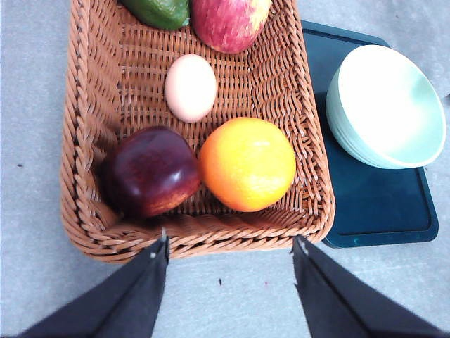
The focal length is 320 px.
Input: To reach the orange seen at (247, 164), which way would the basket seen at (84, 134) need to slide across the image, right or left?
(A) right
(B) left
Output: (A)
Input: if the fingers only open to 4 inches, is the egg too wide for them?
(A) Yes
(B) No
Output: (B)
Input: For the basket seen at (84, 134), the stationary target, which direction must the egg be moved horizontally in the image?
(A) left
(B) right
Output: (A)
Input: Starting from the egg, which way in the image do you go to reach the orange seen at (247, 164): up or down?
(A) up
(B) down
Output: (B)
